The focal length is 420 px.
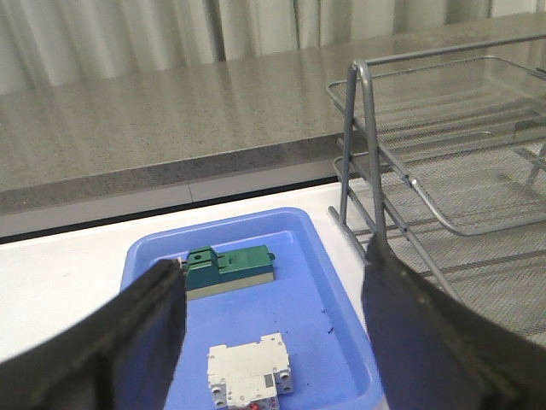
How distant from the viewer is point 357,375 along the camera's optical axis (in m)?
0.403

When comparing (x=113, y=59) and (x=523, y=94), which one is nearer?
(x=523, y=94)

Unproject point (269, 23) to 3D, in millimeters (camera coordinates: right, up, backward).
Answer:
(-12, 424, -1098)

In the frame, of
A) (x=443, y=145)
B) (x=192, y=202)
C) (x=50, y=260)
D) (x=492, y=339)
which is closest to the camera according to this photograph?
(x=492, y=339)

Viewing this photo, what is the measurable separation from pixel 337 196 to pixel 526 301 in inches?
12.32

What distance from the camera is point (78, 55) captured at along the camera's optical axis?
1.120 m

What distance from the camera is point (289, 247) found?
1.954ft

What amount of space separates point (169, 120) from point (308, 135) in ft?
0.992

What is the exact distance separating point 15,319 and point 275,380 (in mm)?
362

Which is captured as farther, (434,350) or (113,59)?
(113,59)

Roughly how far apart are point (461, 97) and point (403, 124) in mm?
129

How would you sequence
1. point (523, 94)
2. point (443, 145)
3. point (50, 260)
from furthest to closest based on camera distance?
point (50, 260)
point (523, 94)
point (443, 145)

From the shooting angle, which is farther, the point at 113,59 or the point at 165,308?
the point at 113,59

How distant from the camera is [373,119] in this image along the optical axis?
415mm

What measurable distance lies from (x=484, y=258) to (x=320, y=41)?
0.836m

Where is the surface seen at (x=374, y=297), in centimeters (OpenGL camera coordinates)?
(2.6, -2.9, -10.8)

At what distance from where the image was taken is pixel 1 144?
0.819 meters

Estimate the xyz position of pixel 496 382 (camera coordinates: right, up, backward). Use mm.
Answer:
(33, -29, -62)

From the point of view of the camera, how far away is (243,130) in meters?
0.745

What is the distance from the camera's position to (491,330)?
0.075 m

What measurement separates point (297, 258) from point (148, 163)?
0.942ft

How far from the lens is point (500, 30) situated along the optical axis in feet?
3.651

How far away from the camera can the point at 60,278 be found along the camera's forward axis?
59.9 centimetres
